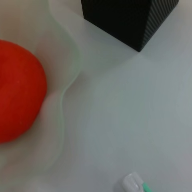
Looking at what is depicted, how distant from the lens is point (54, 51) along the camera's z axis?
20.6 centimetres

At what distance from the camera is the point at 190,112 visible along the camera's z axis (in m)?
0.220

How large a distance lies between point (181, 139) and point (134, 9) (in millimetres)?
116

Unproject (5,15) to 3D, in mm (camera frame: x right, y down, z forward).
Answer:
(-85, -75, 228)

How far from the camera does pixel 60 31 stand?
20.0 cm

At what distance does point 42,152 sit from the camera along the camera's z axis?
0.594 ft

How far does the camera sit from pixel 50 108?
0.587ft

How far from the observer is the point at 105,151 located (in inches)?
8.37

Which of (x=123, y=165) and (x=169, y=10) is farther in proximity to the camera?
(x=169, y=10)

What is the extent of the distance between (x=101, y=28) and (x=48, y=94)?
3.77 inches

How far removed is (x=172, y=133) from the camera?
21.5 centimetres

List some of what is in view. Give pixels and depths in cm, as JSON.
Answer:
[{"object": "pen holder", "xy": [133, 20], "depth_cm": 20.8}]

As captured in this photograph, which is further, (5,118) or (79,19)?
(79,19)

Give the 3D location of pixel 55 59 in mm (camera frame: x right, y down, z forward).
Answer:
(-34, -31, 206)

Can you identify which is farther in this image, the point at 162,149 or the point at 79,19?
the point at 79,19

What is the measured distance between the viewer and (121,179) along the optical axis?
0.672 ft

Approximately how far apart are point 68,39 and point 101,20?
0.058 m
